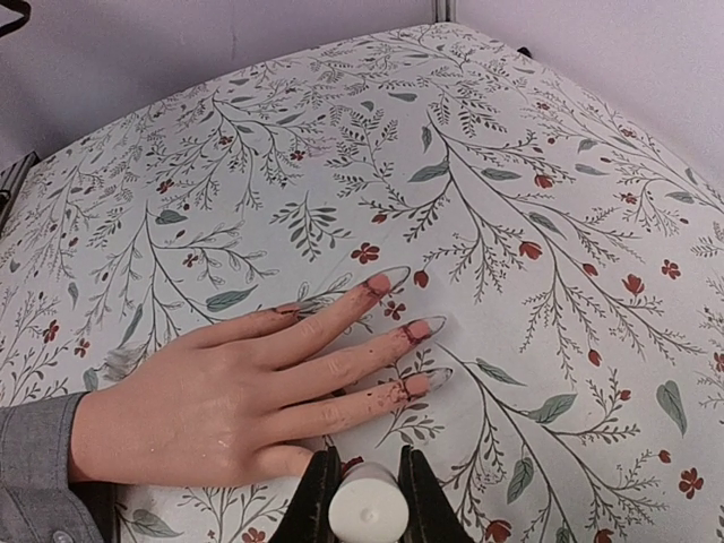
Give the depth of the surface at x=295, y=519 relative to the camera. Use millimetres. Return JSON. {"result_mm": 61}
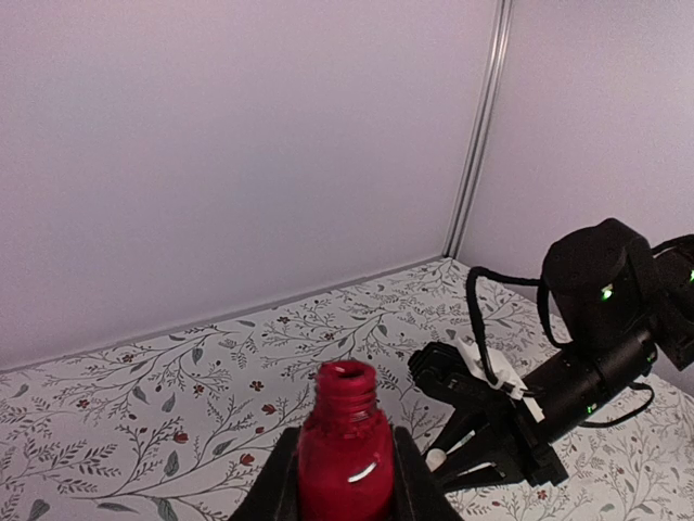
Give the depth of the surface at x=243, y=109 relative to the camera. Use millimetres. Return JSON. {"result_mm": 451}
